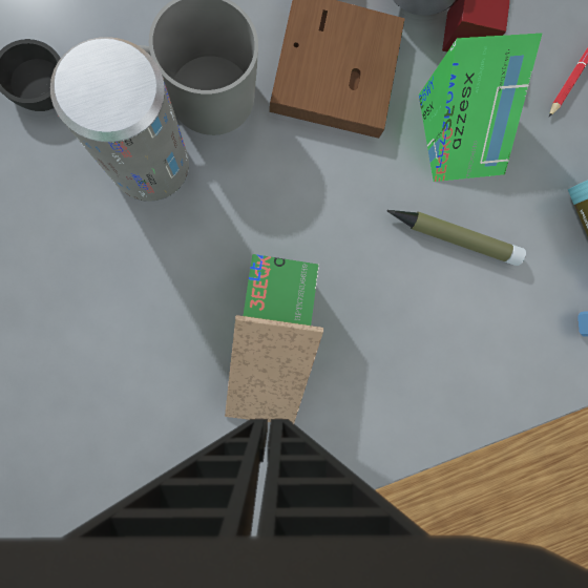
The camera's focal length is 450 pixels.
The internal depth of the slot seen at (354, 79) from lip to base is 5 millimeters.
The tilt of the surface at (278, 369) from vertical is 40 deg.
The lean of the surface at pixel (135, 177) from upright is 0 deg.
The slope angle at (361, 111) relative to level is 0 deg.
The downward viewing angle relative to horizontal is 82 deg.
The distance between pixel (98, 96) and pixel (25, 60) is 179 millimeters.
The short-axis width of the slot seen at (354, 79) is 9 millimeters.
